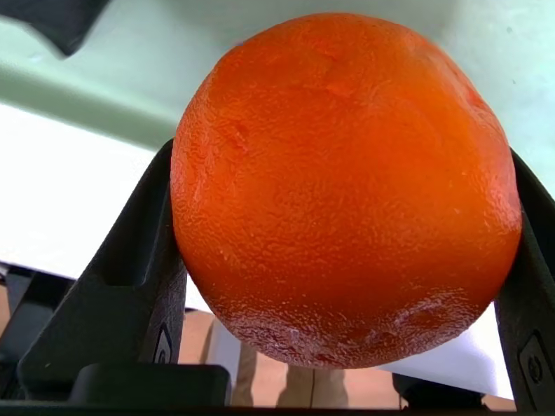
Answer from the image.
What is the distance between the camera and the orange in centimeters? Just the number.
Answer:
7.3
Measure the width of the orange from the image. [centimeters] Just the number.
Answer:
6.3
